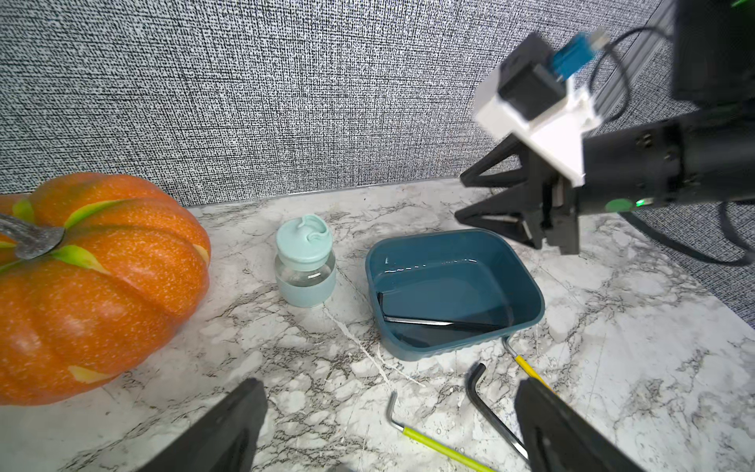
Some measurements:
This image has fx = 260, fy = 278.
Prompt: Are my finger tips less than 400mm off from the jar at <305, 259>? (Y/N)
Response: Y

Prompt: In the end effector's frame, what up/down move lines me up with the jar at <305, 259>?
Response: 67mm down

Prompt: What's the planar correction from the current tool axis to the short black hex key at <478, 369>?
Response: 124mm right and 214mm down

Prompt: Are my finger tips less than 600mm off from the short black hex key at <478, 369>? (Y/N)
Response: Y

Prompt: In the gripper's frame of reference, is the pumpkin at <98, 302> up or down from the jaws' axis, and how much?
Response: 53mm down

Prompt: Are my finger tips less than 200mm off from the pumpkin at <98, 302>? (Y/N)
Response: N

